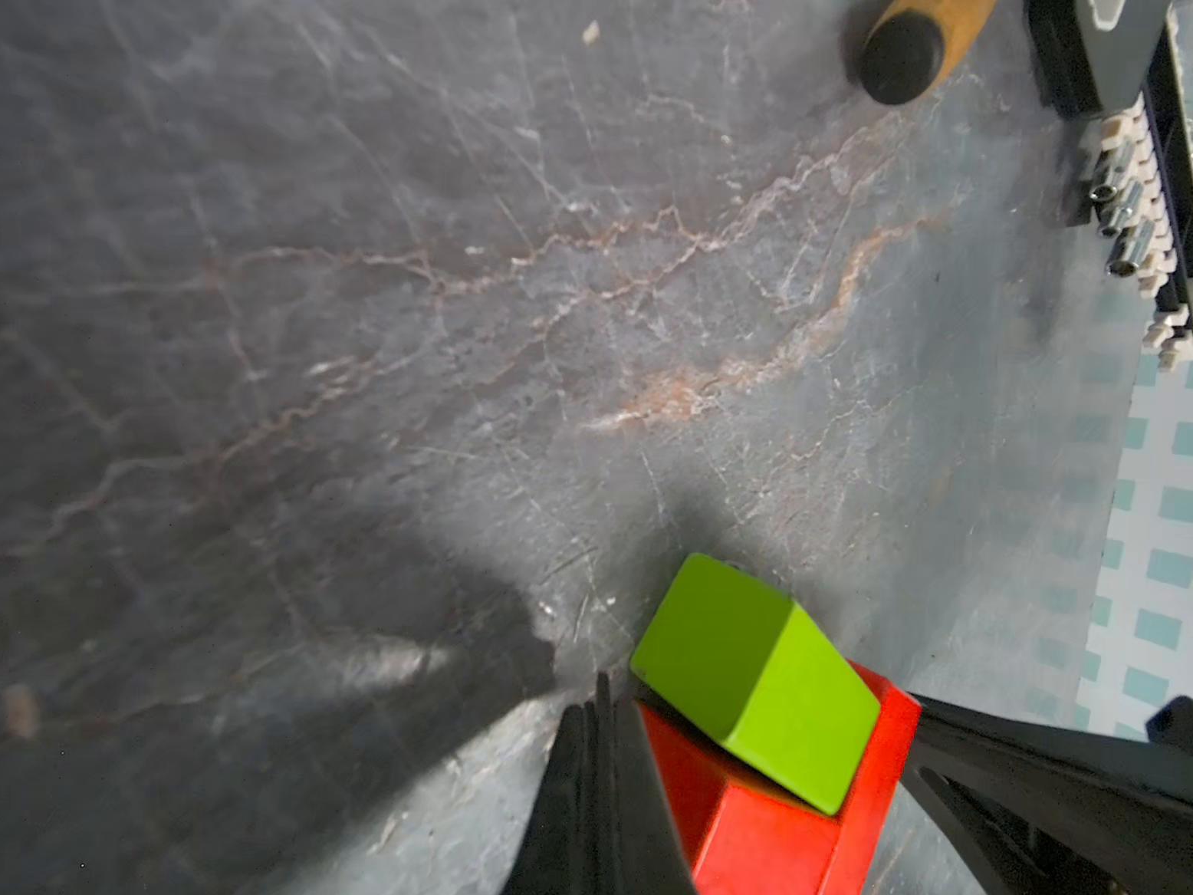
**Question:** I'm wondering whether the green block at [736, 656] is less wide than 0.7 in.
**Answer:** Nope

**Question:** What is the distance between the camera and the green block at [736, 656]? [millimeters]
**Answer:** 106 mm

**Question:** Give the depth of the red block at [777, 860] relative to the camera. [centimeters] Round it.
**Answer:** 11 cm

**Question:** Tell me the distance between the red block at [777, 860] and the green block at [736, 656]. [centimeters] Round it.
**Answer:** 4 cm

